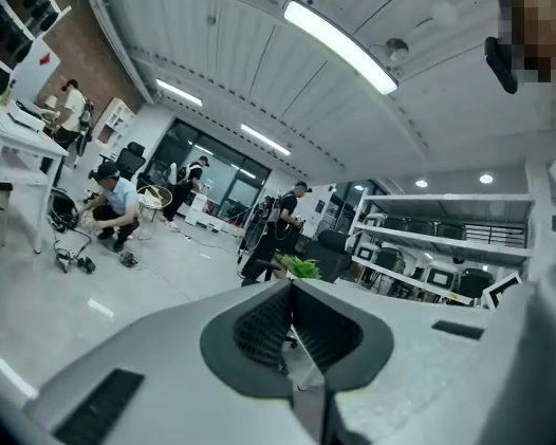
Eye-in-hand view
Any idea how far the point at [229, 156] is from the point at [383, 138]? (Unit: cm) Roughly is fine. Just about 379 cm.
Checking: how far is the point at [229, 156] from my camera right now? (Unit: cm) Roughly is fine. Roughly 418 cm from the viewpoint.
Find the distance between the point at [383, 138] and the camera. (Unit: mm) 1970 mm, roughly.
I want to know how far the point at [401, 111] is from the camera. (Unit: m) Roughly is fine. About 1.34 m.
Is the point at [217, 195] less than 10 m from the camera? yes
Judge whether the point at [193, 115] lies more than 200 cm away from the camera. yes
